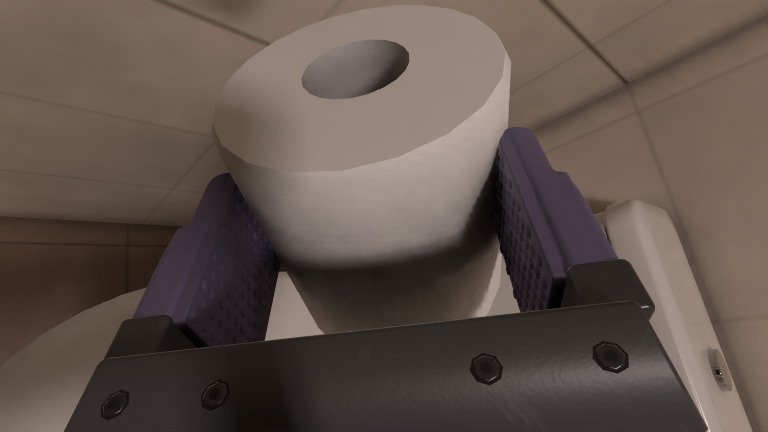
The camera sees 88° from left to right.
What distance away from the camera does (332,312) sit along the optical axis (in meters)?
0.135

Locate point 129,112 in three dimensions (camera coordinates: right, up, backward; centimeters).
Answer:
(-29.9, 12.1, -46.9)

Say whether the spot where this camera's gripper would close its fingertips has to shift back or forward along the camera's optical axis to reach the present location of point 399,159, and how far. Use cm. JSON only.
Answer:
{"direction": "back", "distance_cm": 4.3}

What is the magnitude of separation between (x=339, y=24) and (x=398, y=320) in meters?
0.112

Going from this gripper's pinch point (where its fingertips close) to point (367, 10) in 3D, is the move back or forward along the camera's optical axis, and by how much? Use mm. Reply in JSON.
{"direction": "forward", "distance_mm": 28}

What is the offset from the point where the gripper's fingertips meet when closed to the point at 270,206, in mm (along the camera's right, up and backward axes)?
(-26, -4, 28)

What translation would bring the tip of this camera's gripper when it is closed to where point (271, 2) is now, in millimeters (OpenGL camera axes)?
(-97, 183, -223)

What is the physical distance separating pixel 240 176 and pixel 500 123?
7.0 cm

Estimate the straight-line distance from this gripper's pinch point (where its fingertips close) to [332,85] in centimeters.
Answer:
4.6

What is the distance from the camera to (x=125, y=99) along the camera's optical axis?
1.463ft

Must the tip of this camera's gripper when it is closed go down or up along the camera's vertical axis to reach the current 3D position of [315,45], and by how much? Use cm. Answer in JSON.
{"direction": "up", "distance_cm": 5.5}

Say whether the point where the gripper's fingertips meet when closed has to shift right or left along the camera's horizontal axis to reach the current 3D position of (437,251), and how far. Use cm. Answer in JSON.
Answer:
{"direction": "right", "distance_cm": 1.8}

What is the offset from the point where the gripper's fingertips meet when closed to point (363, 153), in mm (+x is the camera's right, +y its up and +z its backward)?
(-2, 8, 40)

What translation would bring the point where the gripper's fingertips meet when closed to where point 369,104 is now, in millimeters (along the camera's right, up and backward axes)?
(-1, 23, 25)

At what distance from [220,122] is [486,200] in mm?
79

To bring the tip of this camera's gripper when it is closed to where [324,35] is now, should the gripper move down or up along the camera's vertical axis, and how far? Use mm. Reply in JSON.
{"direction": "up", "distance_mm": 61}

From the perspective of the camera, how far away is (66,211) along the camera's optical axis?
2.312ft

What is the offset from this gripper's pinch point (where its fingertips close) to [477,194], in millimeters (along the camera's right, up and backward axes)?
(28, 0, 22)

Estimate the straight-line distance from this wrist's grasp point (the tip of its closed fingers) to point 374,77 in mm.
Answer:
48

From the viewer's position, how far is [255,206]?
0.367 ft
